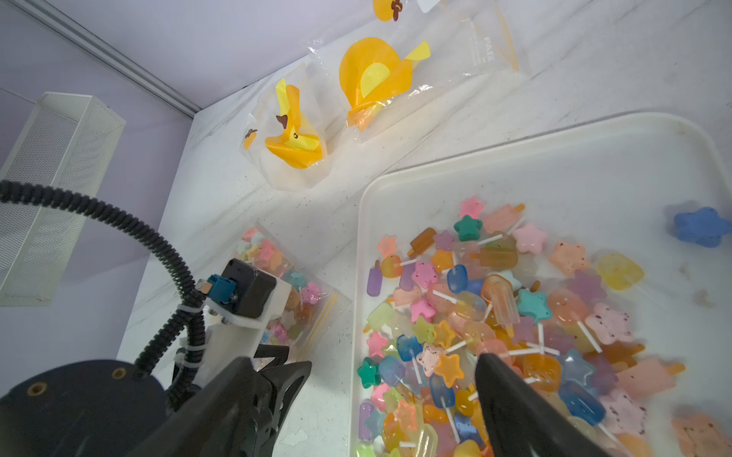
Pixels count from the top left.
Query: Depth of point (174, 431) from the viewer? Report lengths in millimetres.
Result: Roughly 63 mm.
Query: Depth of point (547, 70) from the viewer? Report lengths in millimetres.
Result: Roughly 248 mm.
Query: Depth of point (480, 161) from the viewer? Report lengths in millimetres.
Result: Roughly 250 mm.
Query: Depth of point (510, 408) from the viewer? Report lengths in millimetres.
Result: Roughly 74 mm.
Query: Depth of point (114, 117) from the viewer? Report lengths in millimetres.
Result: Roughly 469 mm.
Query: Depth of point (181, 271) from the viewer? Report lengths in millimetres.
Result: Roughly 159 mm.
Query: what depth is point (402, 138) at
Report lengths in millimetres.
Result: Roughly 313 mm.
